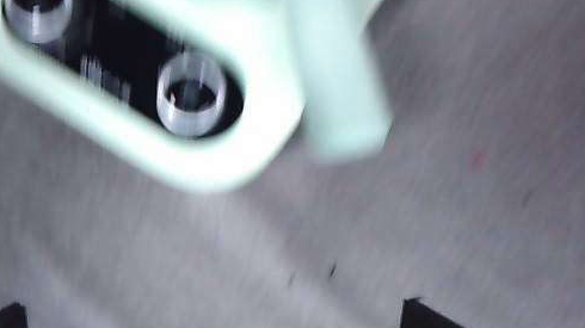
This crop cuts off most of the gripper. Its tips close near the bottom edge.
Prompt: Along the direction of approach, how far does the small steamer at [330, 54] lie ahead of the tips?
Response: Roughly 4.3 inches ahead of the tips.

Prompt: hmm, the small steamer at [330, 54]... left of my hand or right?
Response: For the small steamer at [330, 54], it's right.

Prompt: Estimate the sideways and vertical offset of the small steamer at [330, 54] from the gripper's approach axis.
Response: Move the gripper 1.7 inches right and 1.8 inches up.

